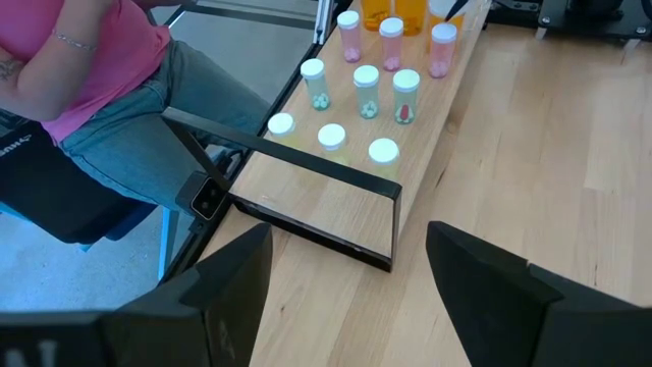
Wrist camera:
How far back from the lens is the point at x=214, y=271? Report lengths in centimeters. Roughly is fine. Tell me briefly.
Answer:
The estimated depth of the point at x=214, y=271 from the camera is 7 centimeters.
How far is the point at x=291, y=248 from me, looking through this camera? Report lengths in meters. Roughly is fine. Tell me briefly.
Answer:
From the lens, the point at x=291, y=248 is about 0.39 meters away.
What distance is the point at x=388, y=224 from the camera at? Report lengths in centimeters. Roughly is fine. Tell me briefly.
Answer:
Relative to the camera, the point at x=388, y=224 sits at a depth of 33 centimeters.
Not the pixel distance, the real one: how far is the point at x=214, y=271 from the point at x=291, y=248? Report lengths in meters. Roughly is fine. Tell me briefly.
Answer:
Taking depth into account, the point at x=214, y=271 and the point at x=291, y=248 are 0.32 meters apart.
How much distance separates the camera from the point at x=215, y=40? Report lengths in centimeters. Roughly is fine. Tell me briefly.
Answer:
In this image, the depth of the point at x=215, y=40 is roughly 202 centimeters.
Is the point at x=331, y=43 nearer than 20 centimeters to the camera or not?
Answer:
No
